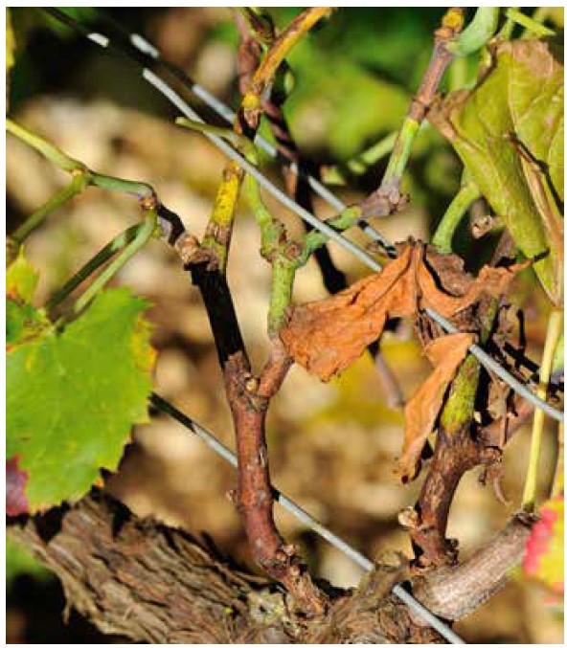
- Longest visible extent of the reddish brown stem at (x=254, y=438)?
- 110 millimeters
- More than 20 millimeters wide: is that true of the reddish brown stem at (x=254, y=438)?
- no
